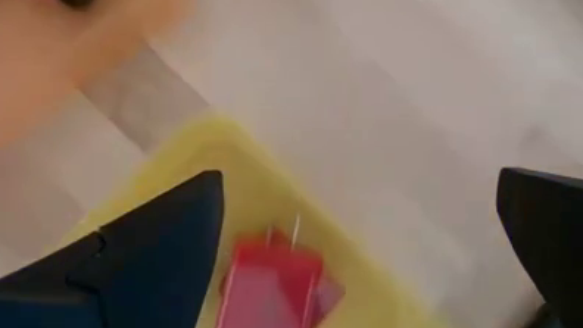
- How far is the red charger block near (267,309) beyond where the jaws currently end, along the gripper axis (inches)? Return JSON.
- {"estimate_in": 3.6}
- To get the tool pointing straight at the red charger block near (267,309), which way do I go and by how much (inches)? Return JSON. Use signs: + is left and down.
- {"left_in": 1.5, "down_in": 4.7}
